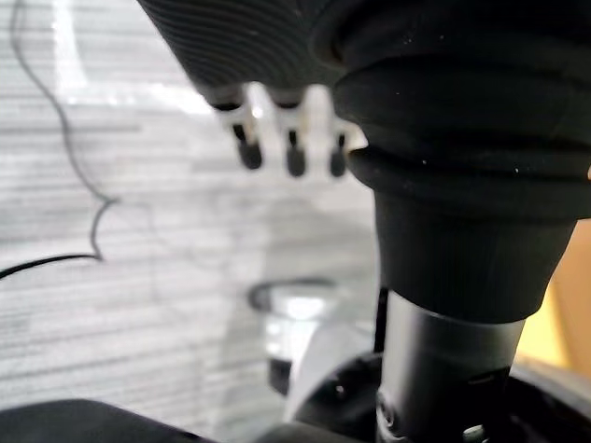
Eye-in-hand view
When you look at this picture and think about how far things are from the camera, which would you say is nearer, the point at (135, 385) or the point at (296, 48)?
The nearer one is the point at (296, 48).
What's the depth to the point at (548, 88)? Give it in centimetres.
Looks like 4.8 cm.
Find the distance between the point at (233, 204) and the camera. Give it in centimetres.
Estimated at 58.9 cm.
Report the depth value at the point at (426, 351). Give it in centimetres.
Maybe 7.4 cm.
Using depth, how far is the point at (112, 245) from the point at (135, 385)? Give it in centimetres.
roughly 25.2 cm
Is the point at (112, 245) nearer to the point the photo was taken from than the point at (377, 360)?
nope
